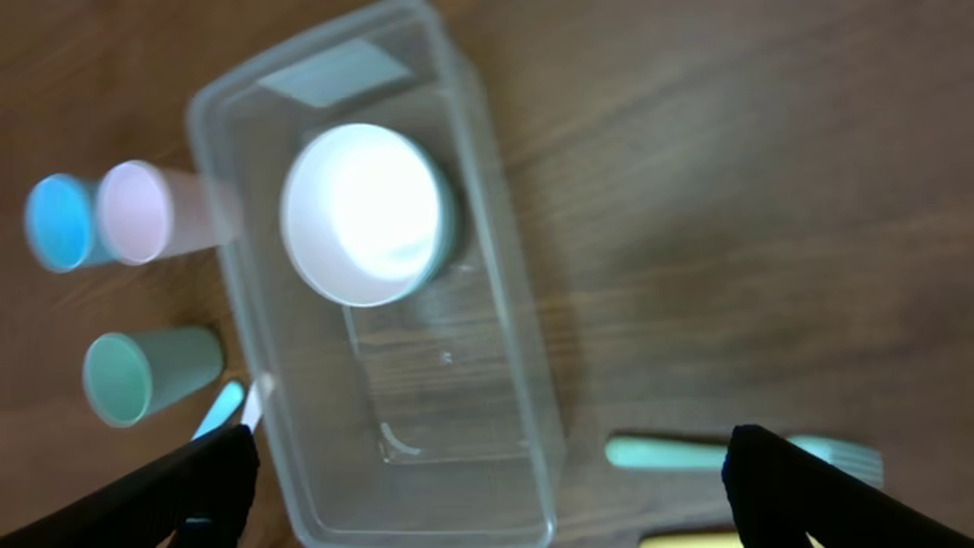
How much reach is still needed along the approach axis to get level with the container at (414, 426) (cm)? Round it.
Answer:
25 centimeters
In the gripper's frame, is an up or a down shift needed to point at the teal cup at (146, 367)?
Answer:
down
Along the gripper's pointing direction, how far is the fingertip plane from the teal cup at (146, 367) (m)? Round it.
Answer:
0.25 meters
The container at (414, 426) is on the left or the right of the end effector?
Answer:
left
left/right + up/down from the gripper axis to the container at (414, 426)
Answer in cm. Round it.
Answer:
left 6 centimeters / down 22 centimeters
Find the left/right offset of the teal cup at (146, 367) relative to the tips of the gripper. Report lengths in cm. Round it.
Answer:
left 27 centimeters
